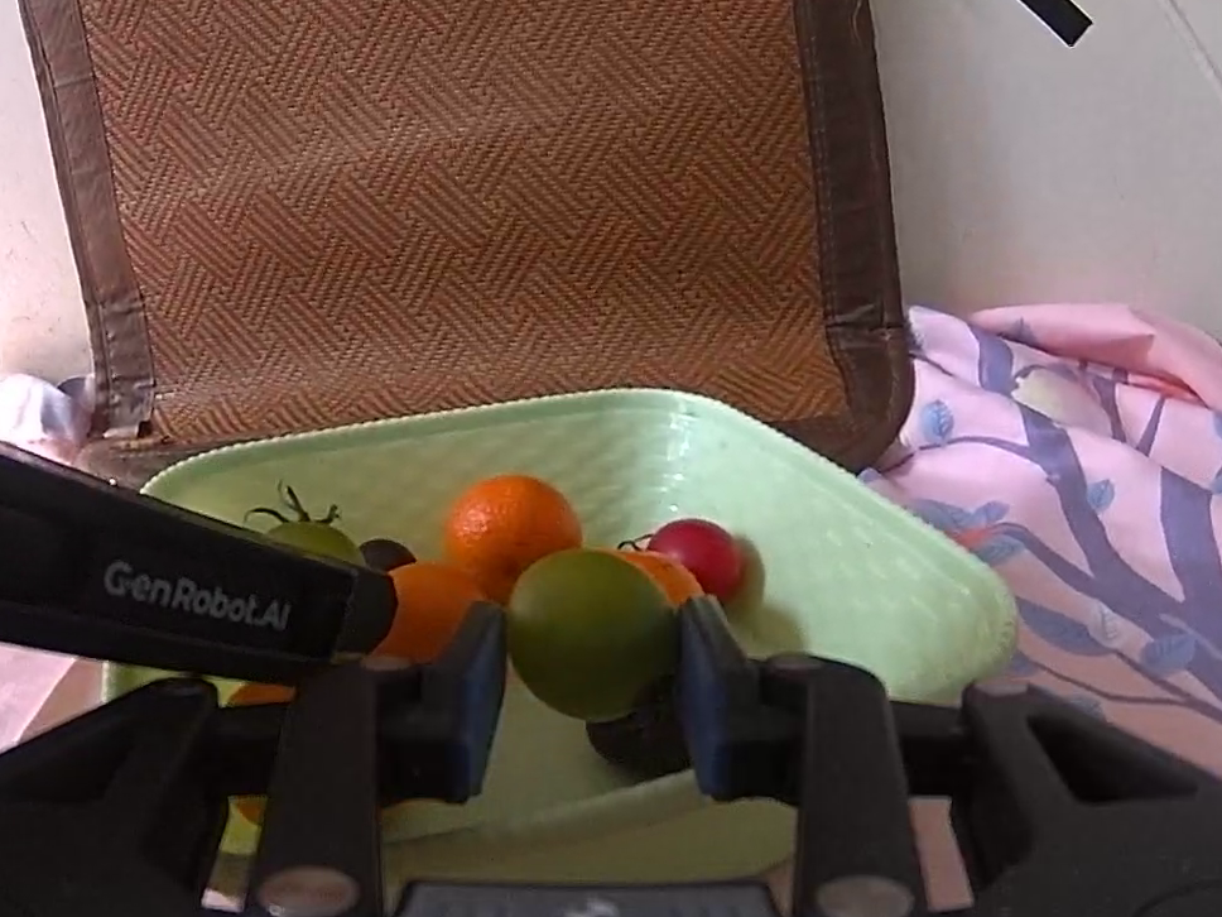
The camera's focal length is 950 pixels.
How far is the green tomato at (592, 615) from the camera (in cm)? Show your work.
Physical size ≈ 2.6 cm
Endpoints: (592, 550), (592, 720)
Size in pixels = 720 − 550 = 170 px
Depth = focal length × physical size / size in pixels = 950 × 2.6 / 170 = 14.5 cm
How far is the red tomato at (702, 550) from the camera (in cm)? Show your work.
Physical size ≈ 2.6 cm
Endpoints: (667, 524), (743, 581)
Size in pixels = √((743 − 667)² + (581 − 524)²) = 95 px
Depth = focal length × physical size / size in pixels = 950 × 2.6 / 95 = 26.0 cm
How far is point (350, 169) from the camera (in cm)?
39.2
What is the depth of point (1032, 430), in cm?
34.5
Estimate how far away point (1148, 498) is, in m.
0.294
